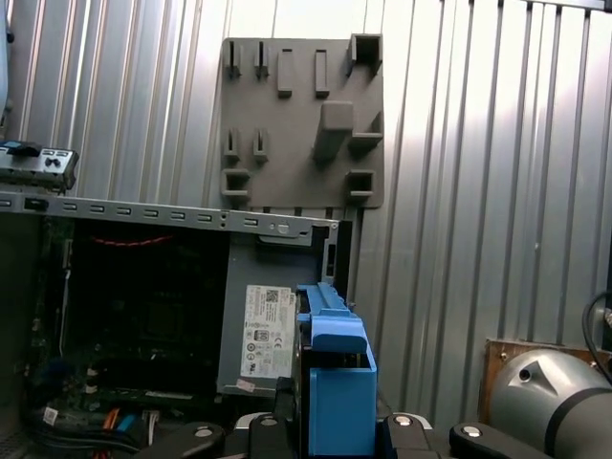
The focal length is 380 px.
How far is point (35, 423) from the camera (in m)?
0.385
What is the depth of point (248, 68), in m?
0.480
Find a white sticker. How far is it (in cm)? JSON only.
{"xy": [271, 305], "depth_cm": 32.1}
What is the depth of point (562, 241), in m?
0.492
